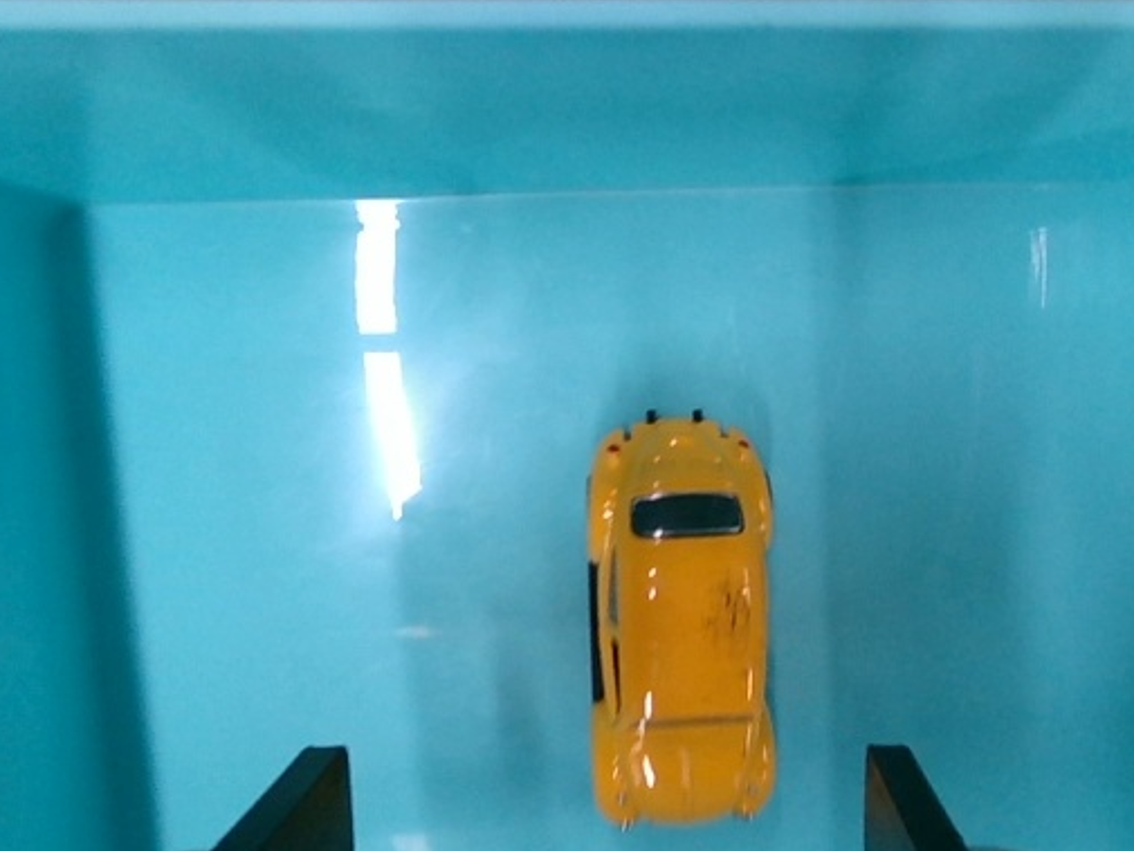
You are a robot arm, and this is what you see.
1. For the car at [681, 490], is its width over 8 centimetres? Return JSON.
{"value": false}
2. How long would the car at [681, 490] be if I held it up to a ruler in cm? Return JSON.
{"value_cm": 9.4}
